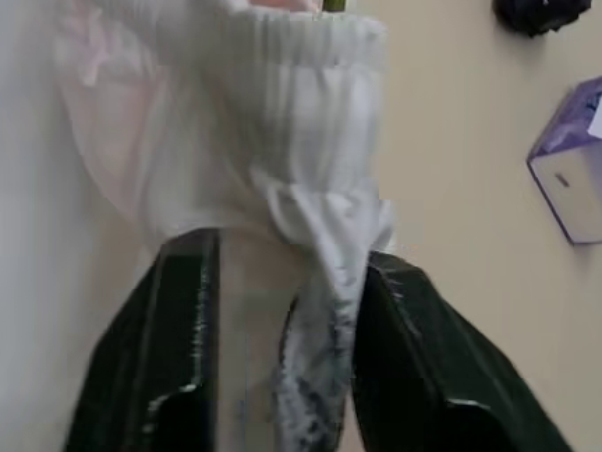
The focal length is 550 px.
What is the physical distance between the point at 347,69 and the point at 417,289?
1.17 inches

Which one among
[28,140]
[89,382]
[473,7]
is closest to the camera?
[89,382]

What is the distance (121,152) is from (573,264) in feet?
1.485

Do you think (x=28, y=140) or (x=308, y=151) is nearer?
(x=308, y=151)

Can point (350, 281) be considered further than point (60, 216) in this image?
No

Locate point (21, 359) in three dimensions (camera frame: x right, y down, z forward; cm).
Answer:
(-10.2, 4.9, 19.2)

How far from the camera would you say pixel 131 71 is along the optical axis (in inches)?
4.52

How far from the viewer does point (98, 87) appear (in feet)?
0.405

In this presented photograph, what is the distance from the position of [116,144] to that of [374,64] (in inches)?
2.95

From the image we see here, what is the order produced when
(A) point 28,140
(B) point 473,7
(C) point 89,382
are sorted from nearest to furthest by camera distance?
(C) point 89,382 → (A) point 28,140 → (B) point 473,7

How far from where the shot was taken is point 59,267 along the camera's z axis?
205 mm

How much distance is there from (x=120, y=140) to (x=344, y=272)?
0.076m

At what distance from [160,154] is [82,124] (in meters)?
0.033

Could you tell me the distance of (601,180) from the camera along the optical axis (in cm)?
44.8

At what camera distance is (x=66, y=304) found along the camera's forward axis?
8.05 inches

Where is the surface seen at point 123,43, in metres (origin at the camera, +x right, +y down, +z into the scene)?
(-0.037, -0.038, 0.112)

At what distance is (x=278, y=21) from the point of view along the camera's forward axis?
0.071 m

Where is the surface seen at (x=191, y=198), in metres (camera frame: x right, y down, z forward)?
(-0.021, -0.005, 0.107)

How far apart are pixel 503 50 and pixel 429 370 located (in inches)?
17.99

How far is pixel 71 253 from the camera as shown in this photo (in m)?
0.209

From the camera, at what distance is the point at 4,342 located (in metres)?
0.190

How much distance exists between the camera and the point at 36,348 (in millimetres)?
196

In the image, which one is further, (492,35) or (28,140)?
(492,35)
